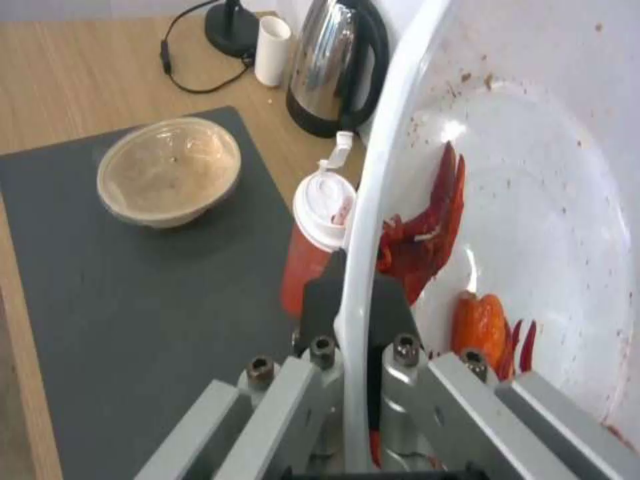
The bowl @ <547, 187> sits 183mm from the camera.
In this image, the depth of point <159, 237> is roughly 518mm.
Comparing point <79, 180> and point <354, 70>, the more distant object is point <354, 70>.
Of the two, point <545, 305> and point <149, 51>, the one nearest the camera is point <545, 305>.
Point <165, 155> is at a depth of 538mm.
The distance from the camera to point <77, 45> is 638mm.
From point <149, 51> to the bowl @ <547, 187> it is 773mm.
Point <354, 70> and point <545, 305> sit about 557mm from each other.
